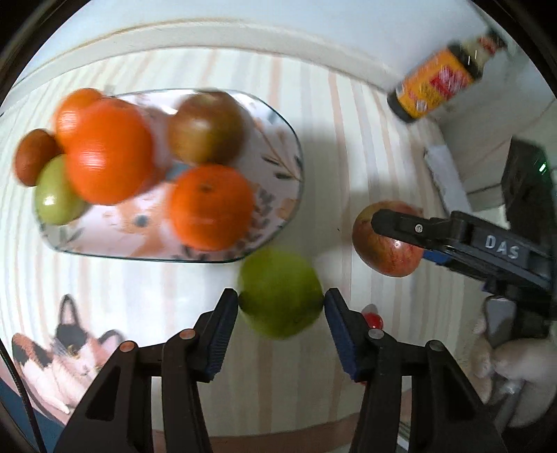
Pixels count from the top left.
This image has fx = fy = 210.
**What is the depth value of the spot at [122, 224]?**
0.14 meters

**Which one's nearer, the spot at [179, 246] or the spot at [195, 342]?**
the spot at [195, 342]

**How far does the spot at [189, 66] lie from the point of view of this shot?**
0.18 meters

**Depth reading at the spot at [328, 108]?**
0.22 meters

